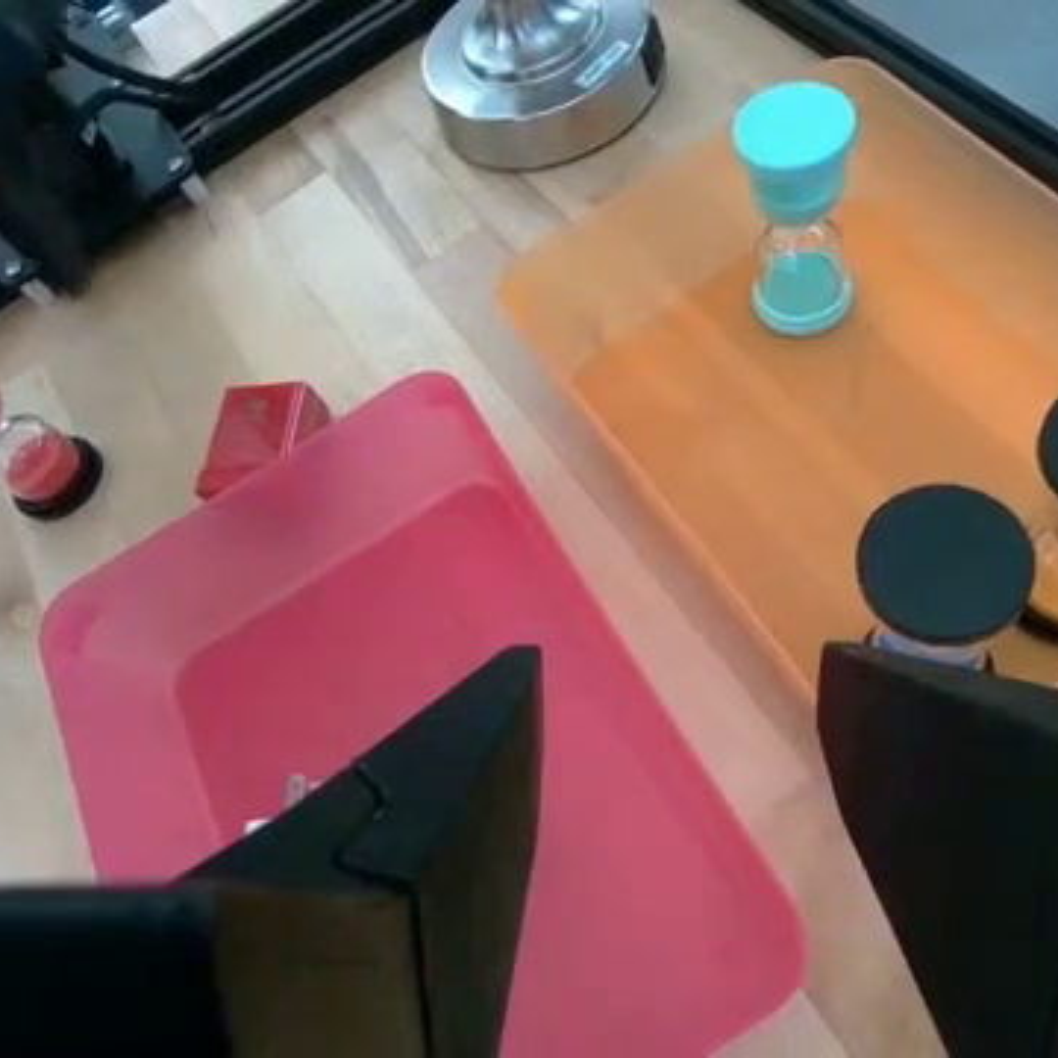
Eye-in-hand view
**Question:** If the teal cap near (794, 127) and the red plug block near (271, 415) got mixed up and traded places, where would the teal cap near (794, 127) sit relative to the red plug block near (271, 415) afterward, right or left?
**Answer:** left

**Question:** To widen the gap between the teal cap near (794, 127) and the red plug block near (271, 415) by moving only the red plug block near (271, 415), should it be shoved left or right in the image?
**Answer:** left

